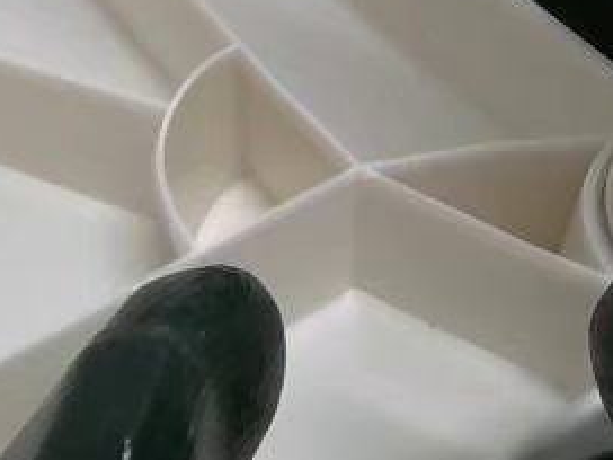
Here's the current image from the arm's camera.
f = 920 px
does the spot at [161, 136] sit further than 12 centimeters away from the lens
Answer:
yes
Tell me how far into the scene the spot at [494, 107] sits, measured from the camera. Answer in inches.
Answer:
7.5 inches
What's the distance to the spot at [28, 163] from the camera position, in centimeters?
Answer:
17.2 centimeters
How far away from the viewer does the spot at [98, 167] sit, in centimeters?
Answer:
16.7 centimeters
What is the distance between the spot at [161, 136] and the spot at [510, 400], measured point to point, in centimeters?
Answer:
7.3 centimeters
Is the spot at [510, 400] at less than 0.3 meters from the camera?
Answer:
yes
